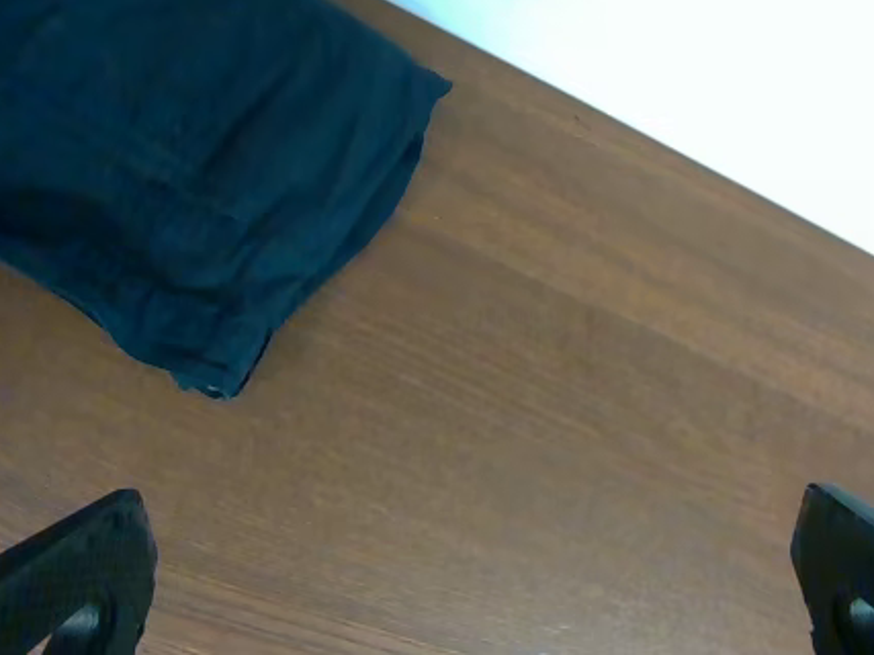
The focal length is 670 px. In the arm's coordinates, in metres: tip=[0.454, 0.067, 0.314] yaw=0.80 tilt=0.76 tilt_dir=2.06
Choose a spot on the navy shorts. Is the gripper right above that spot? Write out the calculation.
Navy shorts: at (129, 144)
Where the gripper would land: (322, 479)
Gap right in the picture ~ -0.120 m
Gap up in the picture ~ 0.177 m
Picture right, in the arm's axes = (cos(yaw), sin(yaw)) = (cos(0.80), sin(0.80)) = (0.697, 0.717)
Picture up, in the arm's axes = (-sin(yaw), cos(yaw)) = (-0.717, 0.697)
Move = gap right * picture right + gap up * picture up = -0.120 * (0.697, 0.717) + 0.177 * (-0.717, 0.697) = (-0.211, 0.037) m
Target = tip + move = (0.454, 0.067) + (-0.211, 0.037) = (0.243, 0.104) m
Length of the move = sqrt((-0.211)**2 + 0.037**2) = 0.214 m
Lined up (within 0.02 m)? 0.214 >= 0.02, so no
